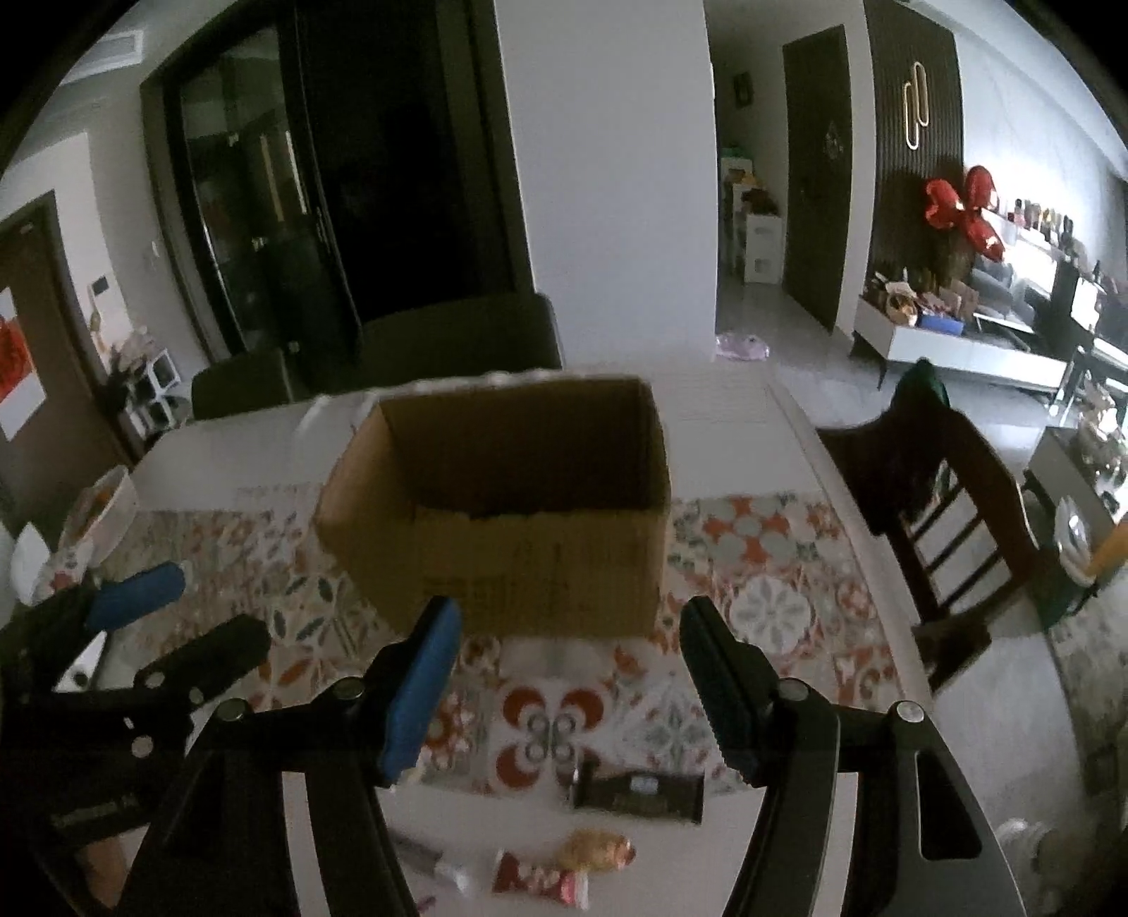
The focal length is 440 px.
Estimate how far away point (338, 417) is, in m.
0.647
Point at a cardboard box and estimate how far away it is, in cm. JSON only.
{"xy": [409, 504], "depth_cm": 39.9}
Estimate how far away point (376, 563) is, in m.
0.269
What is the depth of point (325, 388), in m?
1.710
